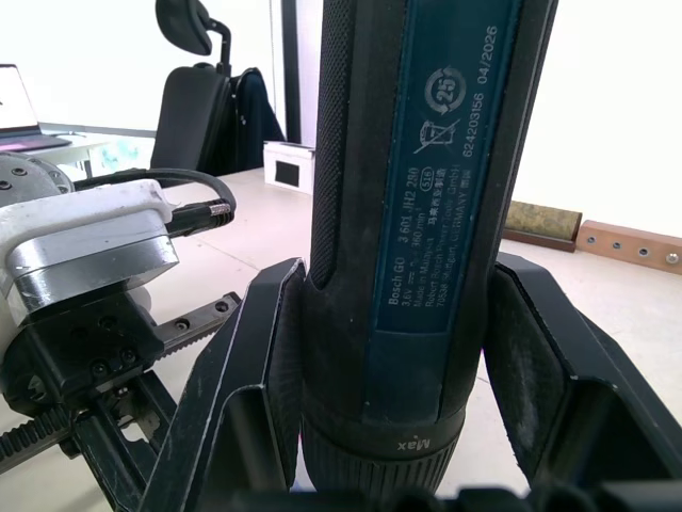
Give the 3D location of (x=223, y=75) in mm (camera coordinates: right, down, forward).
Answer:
(-252, -380, 887)

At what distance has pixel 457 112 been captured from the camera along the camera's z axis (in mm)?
62

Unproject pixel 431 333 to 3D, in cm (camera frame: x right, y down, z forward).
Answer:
(1.6, 1.4, 7.4)

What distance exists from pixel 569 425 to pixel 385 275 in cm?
3.5

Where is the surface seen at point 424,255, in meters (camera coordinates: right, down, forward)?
(0.014, 0.000, 0.069)

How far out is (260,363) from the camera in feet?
0.203

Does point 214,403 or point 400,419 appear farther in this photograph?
point 400,419

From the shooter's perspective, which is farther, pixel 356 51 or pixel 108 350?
pixel 108 350

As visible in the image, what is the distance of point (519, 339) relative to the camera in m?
0.069

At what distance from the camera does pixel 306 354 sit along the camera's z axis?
85 millimetres

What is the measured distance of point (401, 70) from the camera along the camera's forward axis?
60 millimetres

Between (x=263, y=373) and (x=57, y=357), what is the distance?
0.105 meters

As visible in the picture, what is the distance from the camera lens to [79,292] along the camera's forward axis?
0.344ft

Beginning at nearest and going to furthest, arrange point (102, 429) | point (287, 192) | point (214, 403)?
1. point (214, 403)
2. point (102, 429)
3. point (287, 192)

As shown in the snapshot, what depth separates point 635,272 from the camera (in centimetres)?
49.1

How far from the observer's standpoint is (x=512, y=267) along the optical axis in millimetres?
76

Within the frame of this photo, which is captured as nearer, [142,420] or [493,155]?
[493,155]

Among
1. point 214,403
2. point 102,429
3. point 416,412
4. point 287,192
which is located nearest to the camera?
point 214,403

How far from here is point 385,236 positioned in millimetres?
68

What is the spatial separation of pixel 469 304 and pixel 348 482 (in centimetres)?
5.0

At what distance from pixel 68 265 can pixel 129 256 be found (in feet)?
0.047

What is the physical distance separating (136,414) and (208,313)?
0.050 m

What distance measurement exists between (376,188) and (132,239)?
8.0 centimetres
